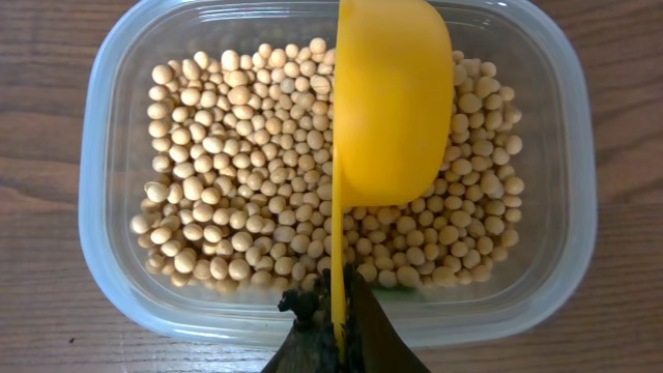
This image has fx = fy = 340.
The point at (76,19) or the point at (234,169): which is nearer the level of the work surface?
The point at (76,19)
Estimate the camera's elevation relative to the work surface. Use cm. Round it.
Approx. 18cm
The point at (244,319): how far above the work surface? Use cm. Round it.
Approx. 7cm
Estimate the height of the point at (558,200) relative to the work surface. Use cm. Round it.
Approx. 7cm
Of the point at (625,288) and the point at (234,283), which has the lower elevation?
The point at (625,288)
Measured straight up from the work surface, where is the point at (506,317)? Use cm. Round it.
Approx. 7cm
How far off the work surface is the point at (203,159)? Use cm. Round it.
Approx. 6cm
